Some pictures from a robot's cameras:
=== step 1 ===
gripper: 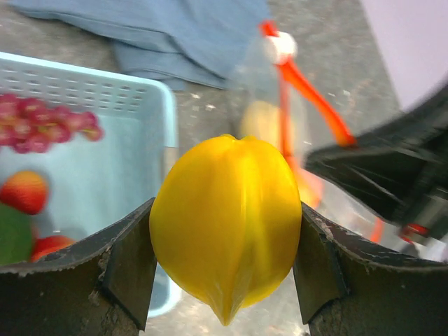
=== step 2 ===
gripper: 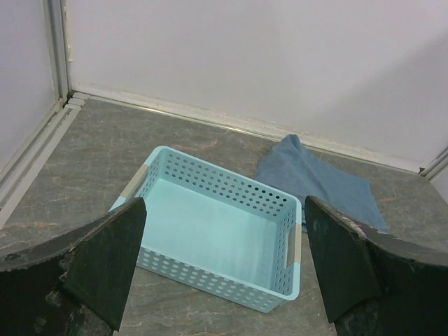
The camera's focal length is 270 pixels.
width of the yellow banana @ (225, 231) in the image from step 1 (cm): 6
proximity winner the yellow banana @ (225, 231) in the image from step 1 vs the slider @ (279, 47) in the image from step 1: yellow banana
